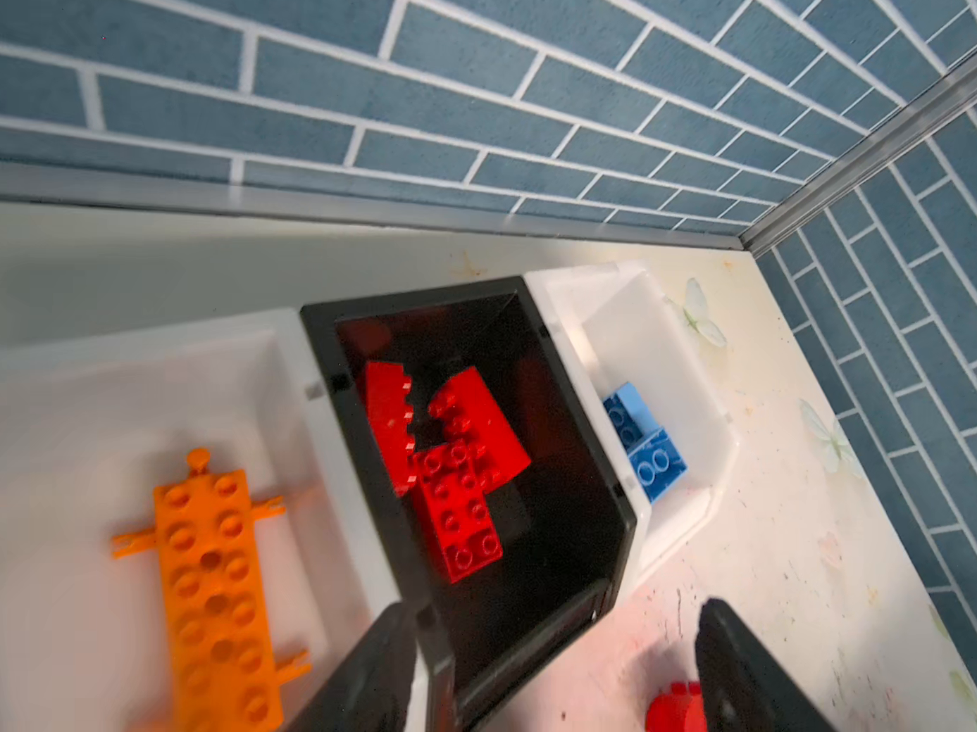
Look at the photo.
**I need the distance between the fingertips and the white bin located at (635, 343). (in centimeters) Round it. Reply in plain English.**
28 cm from the fingertips.

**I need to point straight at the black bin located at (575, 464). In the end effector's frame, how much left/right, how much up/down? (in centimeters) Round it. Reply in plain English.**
It's 1 cm to the right and 8 cm down.

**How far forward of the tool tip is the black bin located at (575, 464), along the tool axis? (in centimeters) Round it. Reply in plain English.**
The black bin located at (575, 464): 14 cm.

